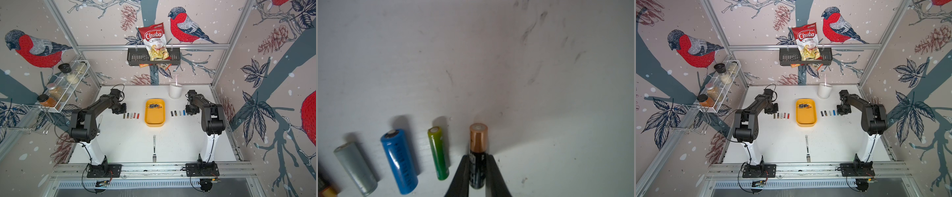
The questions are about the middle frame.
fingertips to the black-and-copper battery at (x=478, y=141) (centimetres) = 2.6
